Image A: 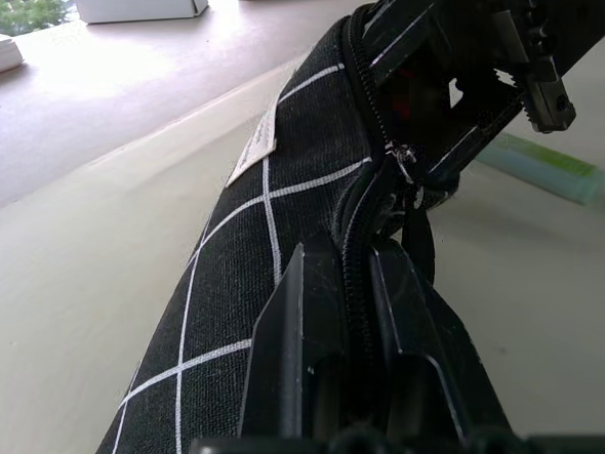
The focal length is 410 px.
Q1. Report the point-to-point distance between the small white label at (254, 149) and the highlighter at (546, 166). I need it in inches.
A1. Approximately 7.1 inches.

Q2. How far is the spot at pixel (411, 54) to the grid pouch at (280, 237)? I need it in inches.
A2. Approximately 3.1 inches.

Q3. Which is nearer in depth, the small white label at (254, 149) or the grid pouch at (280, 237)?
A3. The grid pouch.

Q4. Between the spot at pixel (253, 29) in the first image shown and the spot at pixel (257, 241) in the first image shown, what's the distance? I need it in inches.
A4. Approximately 18.3 inches.

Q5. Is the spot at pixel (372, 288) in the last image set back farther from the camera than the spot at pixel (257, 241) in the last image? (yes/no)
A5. No.

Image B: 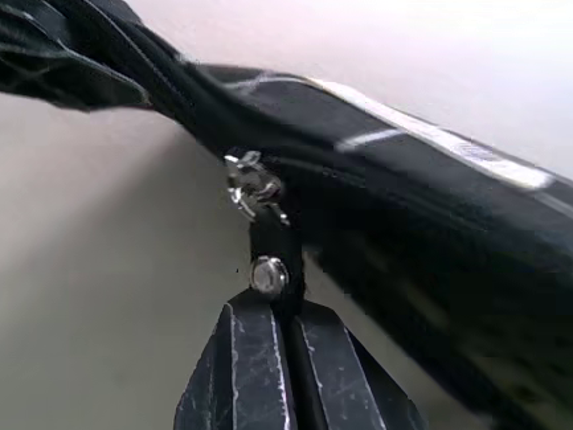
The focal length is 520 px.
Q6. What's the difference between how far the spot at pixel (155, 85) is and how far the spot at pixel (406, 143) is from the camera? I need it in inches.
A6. Approximately 1.0 inches.

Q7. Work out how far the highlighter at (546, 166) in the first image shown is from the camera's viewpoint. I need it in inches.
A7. Approximately 9.0 inches.

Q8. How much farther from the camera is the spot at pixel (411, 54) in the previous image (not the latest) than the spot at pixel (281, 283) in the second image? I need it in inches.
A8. 1.9 inches.

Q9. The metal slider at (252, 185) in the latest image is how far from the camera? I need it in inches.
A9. Approximately 3.7 inches.

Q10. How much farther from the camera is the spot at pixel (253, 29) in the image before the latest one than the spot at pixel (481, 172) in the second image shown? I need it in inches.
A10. 16.3 inches.

